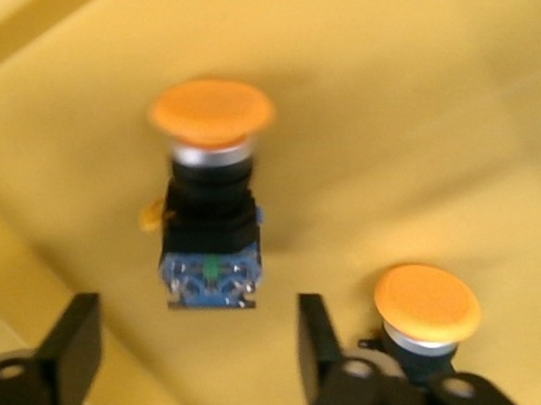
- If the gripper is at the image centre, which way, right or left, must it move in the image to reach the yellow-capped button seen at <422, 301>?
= right
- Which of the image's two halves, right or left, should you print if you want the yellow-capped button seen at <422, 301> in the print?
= right
